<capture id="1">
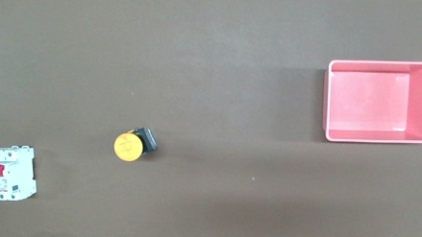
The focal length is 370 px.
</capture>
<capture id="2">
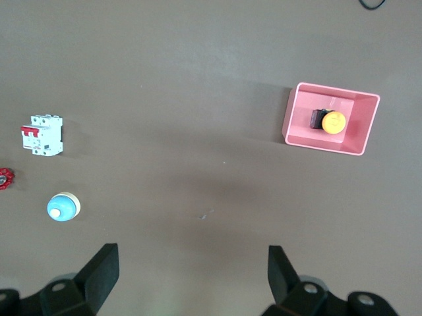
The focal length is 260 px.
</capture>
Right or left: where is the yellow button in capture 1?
Left

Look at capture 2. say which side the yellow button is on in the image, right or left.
Right

